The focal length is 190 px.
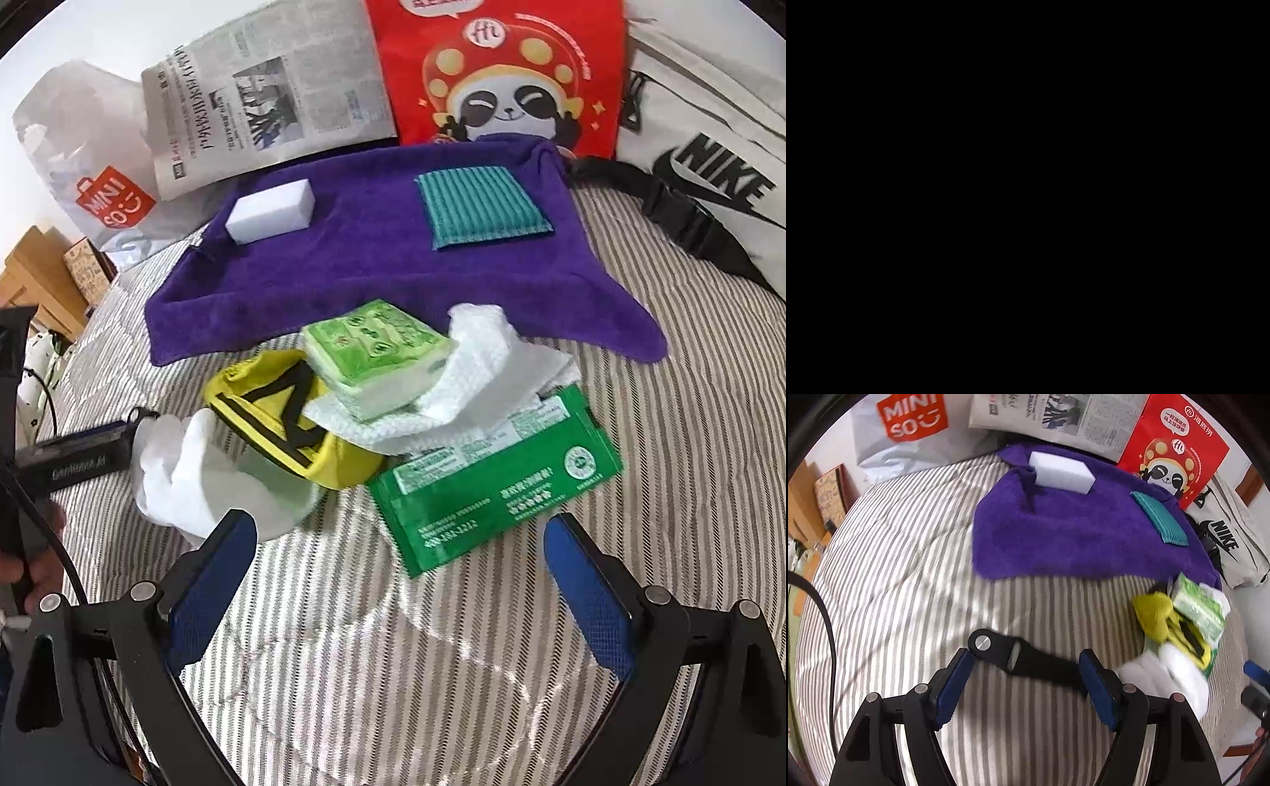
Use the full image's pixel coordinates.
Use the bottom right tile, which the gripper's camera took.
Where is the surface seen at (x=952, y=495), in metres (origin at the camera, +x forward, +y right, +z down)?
(0.184, -0.090, -0.132)

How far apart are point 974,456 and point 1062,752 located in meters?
0.392

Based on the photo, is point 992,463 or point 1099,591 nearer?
point 1099,591

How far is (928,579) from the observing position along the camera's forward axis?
139 mm

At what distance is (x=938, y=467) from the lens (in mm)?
209

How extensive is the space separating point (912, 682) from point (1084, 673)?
0.385ft

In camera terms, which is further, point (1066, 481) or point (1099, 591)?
point (1066, 481)

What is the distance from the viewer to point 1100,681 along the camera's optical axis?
0.080m

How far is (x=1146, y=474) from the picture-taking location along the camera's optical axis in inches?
9.35

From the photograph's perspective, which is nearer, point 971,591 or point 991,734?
point 991,734

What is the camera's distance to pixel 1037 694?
0.388 feet

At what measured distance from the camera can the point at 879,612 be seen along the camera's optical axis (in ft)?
0.390

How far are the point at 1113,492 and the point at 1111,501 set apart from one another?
0.034 m

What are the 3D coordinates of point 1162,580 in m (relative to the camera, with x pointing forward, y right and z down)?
(0.182, 0.169, -0.028)

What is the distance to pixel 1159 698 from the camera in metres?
0.064

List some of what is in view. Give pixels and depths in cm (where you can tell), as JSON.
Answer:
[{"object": "white sponge", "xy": [1061, 472], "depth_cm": 18.5}, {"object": "teal cloth", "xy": [1161, 522], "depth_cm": 21.6}, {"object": "black strap", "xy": [1025, 659], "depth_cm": 12.5}, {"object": "purple towel", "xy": [1074, 535], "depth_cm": 13.6}, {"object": "Miniso bag", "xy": [908, 421]}]

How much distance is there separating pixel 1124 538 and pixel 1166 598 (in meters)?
0.066

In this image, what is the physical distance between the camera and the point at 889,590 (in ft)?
0.420
